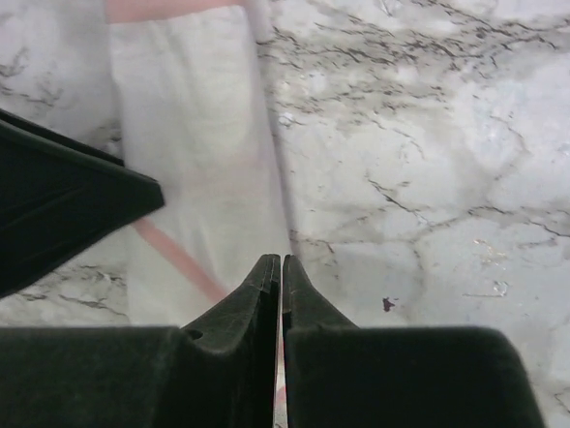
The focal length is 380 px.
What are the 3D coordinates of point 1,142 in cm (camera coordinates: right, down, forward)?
(-9.8, -2.5, 13.3)

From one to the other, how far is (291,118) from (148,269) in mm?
116

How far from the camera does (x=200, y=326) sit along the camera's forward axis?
0.079m

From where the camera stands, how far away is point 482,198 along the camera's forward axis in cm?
17.0

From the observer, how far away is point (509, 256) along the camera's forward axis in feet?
0.562

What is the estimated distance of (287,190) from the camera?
193 millimetres

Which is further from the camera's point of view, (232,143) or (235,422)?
(232,143)

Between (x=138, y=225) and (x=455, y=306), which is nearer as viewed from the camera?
(x=455, y=306)

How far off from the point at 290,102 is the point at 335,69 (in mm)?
26

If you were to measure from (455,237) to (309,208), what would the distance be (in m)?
0.071

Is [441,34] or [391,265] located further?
[391,265]

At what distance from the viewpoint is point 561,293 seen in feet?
0.552

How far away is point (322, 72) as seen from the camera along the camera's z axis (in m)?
0.179

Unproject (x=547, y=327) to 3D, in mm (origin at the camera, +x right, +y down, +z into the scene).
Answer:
(123, 53, 172)

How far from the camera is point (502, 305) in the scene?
17.6 cm

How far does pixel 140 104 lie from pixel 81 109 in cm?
4.6

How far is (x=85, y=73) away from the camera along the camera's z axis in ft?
0.693

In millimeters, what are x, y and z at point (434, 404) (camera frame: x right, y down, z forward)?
(11, 15, 28)

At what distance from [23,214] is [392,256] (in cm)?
15.8

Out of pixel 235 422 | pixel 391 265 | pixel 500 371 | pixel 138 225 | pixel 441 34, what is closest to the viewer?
pixel 500 371

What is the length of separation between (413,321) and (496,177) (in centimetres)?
7.9

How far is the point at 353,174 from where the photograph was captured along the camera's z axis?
0.184 meters

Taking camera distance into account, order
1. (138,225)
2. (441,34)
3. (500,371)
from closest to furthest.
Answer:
(500,371) < (441,34) < (138,225)
